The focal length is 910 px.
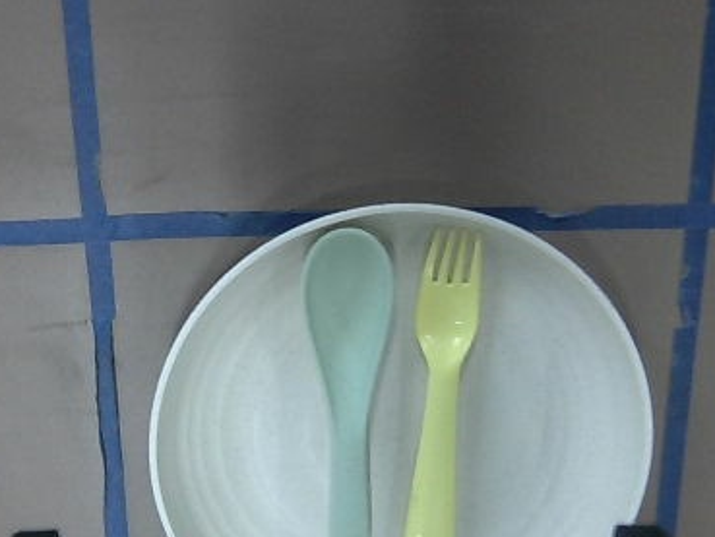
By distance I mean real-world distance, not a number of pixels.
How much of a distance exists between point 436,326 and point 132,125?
14.2 cm

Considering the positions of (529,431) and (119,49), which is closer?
(119,49)

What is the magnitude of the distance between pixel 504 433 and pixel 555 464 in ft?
0.088

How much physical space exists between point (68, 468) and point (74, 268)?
0.285 feet

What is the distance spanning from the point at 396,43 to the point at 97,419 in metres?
0.192

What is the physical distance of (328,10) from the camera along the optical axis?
34.5 centimetres

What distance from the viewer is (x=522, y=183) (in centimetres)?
36.8

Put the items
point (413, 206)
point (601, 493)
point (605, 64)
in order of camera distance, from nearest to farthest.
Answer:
point (413, 206) → point (605, 64) → point (601, 493)

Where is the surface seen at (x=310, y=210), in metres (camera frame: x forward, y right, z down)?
(0.361, -0.019, -0.023)

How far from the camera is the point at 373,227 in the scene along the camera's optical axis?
35.3 centimetres

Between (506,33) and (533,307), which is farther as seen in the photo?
(533,307)

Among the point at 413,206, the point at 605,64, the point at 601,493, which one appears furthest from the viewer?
the point at 601,493

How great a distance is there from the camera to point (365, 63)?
13.82 inches

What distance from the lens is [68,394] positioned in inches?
14.35

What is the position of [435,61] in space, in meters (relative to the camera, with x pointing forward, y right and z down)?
(0.354, 0.029, -0.078)

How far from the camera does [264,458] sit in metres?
0.380

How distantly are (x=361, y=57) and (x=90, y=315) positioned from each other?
14.7cm

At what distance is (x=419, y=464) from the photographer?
0.377 m

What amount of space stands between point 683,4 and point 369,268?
6.00 inches

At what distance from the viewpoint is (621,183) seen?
1.220 feet

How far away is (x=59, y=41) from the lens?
33.6cm

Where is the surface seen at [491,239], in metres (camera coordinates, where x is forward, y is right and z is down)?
(0.360, 0.051, -0.011)
